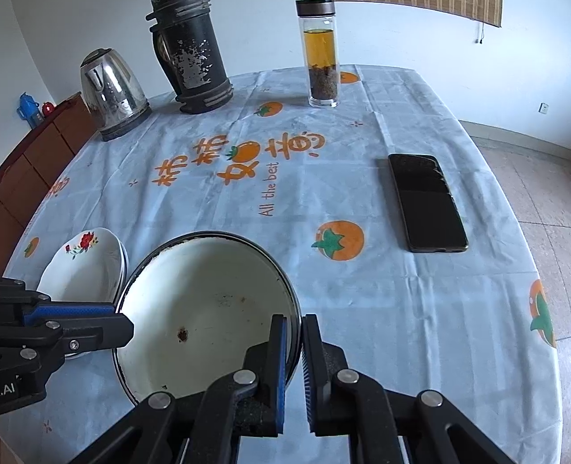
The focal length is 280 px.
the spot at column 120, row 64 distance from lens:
505 millimetres
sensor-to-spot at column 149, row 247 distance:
326 millimetres
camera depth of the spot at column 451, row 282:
239 millimetres
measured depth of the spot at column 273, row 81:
609 millimetres
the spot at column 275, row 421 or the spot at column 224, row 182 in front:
The spot at column 275, row 421
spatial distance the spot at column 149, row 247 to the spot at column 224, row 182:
138 millimetres
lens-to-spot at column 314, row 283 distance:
263 millimetres
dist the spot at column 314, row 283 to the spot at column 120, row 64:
700 millimetres
